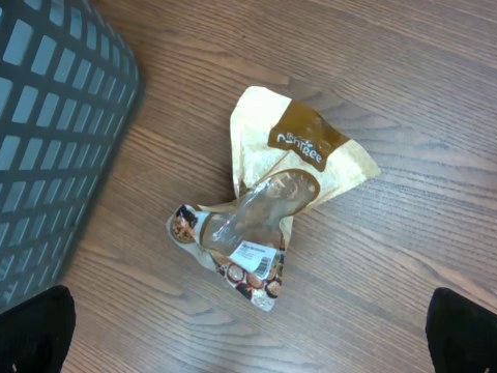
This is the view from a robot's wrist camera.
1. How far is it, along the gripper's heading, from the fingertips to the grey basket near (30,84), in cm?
17.4 cm
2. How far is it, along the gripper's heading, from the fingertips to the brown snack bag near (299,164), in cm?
23.3 cm
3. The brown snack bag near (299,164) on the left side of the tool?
Nope
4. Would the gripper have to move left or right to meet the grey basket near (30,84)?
Left
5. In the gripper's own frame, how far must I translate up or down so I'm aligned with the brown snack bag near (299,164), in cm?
5.1 cm down
